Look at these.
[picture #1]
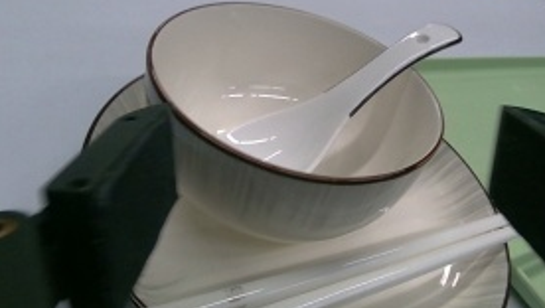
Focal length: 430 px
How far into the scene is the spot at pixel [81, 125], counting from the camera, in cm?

23.5cm.

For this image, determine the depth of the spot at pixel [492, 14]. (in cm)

54.6cm.

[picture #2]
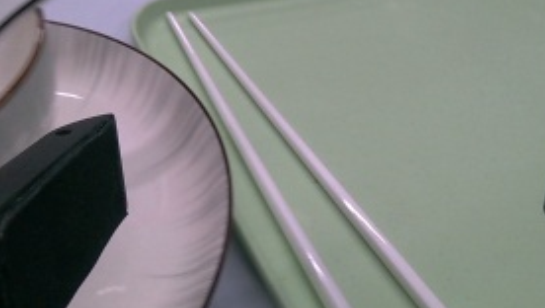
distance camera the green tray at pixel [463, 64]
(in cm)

27.1cm.

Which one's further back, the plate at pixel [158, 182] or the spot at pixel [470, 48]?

The spot at pixel [470, 48].

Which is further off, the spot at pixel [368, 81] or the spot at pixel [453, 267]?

The spot at pixel [368, 81].

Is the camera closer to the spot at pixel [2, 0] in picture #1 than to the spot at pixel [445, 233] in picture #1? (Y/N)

N.

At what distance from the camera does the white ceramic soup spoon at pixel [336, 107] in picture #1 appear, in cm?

20.2cm.

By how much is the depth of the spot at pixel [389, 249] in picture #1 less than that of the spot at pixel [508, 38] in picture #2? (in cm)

9.4cm.

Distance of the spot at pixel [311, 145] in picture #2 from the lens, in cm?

20.7cm.

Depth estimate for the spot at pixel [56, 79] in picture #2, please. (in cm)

19.0cm.

